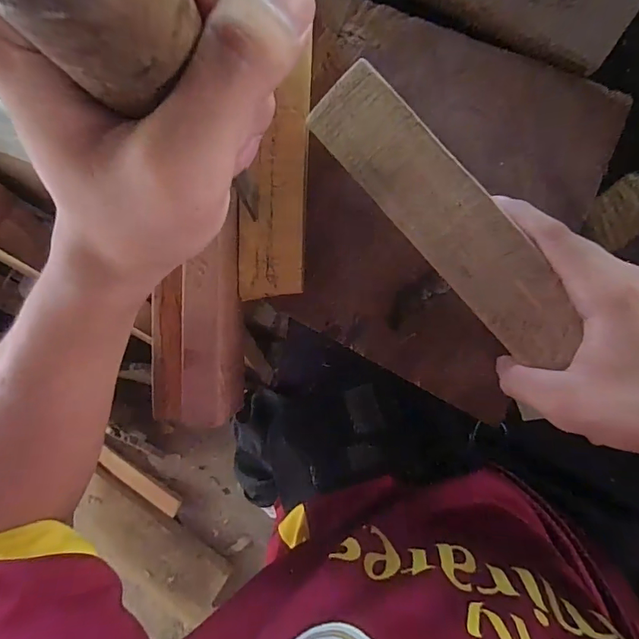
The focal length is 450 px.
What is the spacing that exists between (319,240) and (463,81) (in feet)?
0.468

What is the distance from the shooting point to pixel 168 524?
103.7 centimetres

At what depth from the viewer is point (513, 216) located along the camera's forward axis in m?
0.245

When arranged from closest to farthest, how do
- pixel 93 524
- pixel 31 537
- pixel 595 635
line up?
pixel 31 537, pixel 595 635, pixel 93 524

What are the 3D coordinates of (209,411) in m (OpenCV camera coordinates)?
(-0.064, 0.051, 0.258)

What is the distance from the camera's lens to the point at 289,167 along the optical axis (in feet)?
0.944

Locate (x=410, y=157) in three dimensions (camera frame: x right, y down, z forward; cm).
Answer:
(4.9, -9.0, 24.0)

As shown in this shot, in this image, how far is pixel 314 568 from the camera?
0.271 metres

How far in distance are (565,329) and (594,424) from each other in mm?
50

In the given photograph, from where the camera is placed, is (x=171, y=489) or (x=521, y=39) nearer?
(x=521, y=39)

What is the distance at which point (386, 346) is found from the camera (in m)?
0.305

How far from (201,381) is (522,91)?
27.2cm

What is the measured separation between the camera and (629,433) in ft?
0.703

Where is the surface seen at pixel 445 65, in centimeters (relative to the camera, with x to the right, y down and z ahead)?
(8.4, -17.2, 29.2)

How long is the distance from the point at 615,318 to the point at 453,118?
0.168 m

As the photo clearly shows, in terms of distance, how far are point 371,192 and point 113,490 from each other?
1034mm

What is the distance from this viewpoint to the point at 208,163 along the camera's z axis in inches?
4.01

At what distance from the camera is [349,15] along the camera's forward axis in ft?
0.974

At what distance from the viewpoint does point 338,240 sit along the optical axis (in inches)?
12.09

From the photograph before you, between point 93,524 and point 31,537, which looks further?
point 93,524

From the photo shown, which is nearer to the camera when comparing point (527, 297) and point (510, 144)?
point (527, 297)

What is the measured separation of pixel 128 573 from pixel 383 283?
1079 mm

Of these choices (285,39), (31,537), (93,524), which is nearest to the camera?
(285,39)
